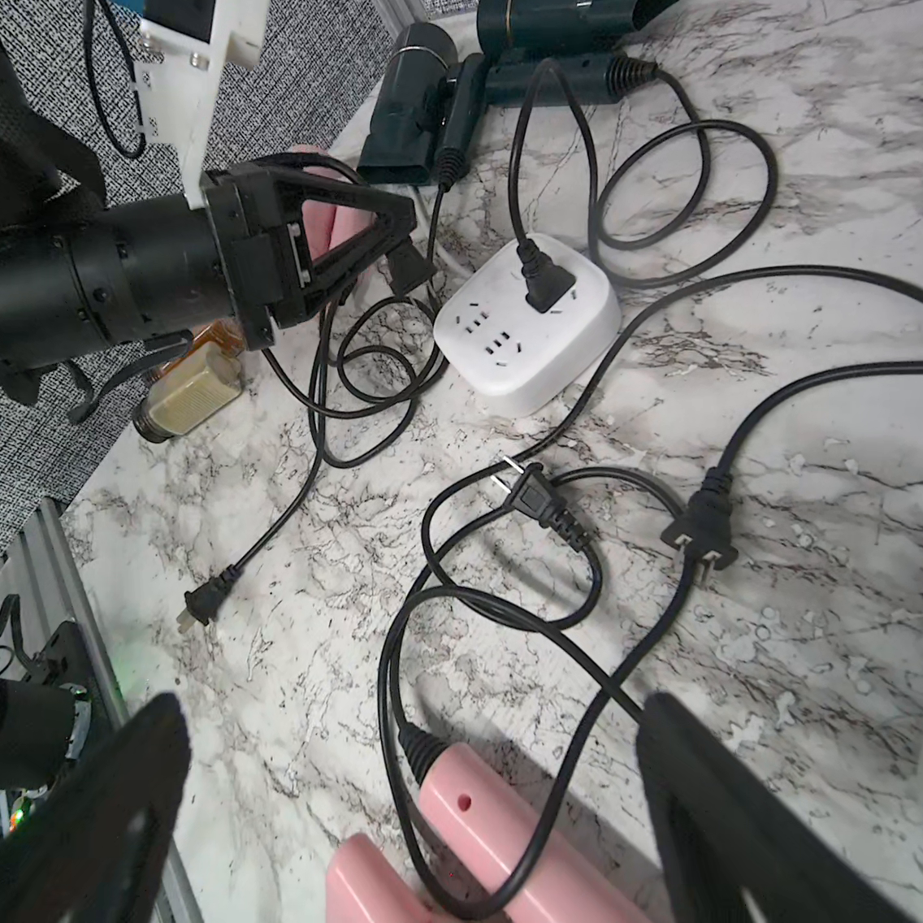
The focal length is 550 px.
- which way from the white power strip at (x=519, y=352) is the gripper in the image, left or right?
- Left.
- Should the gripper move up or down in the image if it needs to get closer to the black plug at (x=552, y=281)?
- Up.
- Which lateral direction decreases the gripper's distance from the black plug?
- Right.
